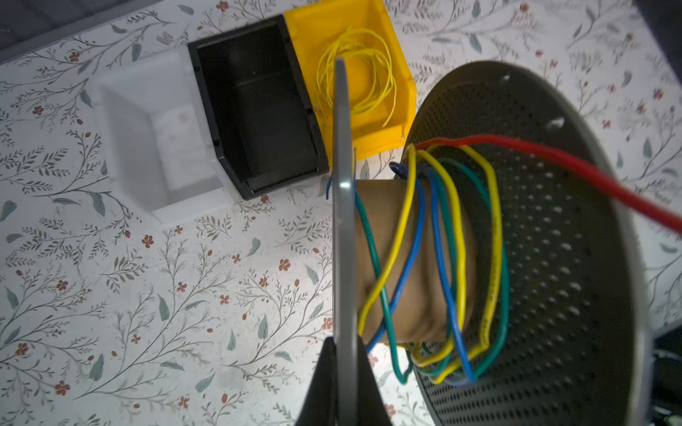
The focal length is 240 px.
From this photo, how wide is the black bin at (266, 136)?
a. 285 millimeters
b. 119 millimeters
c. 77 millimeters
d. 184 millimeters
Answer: b
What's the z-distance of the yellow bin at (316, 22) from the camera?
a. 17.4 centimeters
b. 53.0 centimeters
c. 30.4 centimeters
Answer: c
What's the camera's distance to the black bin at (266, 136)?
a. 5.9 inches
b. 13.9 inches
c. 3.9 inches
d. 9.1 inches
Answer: b
